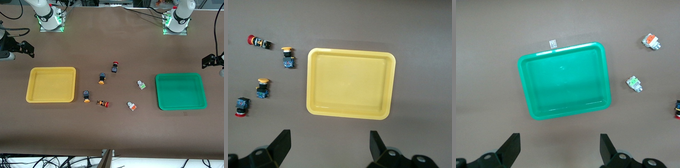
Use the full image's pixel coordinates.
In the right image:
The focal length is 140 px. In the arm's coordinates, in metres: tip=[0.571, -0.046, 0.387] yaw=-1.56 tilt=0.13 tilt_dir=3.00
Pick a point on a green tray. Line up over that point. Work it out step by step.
Green tray: at (561, 50)
Where the gripper would land: (568, 79)
Error right in the picture ~ -0.024 m
Error up in the picture ~ 0.116 m
Picture right, in the arm's axes = (cos(yaw), sin(yaw)) = (cos(-1.56), sin(-1.56)) = (0.011, -1.000)
Picture up, in the arm's axes = (-sin(yaw), cos(yaw)) = (1.000, 0.011)
Move = error right * picture right + error up * picture up = -0.024 * (0.011, -1.000) + 0.116 * (1.000, 0.011) = (0.116, 0.025) m
New position = tip + move = (0.571, -0.046) + (0.116, 0.025) = (0.687, -0.021) m
Distance to move = sqrt(0.116**2 + 0.025**2) = 0.119 m
Lined up before moving (within 0.02 m)? 0.119 >= 0.02, so no
